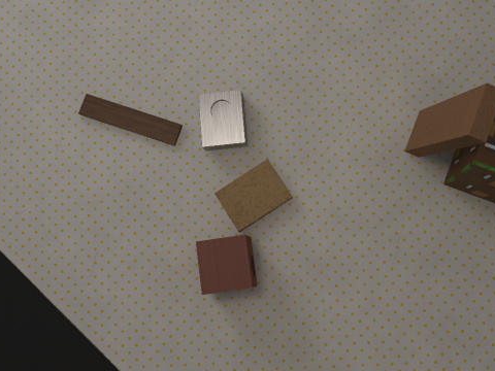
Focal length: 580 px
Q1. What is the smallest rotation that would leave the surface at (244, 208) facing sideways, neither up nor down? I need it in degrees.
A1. about 90°

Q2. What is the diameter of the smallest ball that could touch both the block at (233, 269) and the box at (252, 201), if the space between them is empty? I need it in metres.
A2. about 0.007 meters

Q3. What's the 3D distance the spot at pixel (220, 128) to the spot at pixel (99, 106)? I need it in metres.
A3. about 0.166 meters

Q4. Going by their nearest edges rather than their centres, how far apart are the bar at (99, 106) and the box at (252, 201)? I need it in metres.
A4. about 0.082 meters

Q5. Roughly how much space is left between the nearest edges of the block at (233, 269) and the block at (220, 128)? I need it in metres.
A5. about 0.114 meters

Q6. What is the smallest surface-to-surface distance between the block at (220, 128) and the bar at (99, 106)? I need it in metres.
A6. about 0.027 meters

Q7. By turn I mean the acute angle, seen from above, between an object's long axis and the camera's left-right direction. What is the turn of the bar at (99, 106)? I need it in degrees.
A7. about 19°

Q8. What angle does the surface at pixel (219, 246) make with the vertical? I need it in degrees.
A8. about 90°

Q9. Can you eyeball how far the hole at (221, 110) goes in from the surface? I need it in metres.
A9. about 0.005 meters

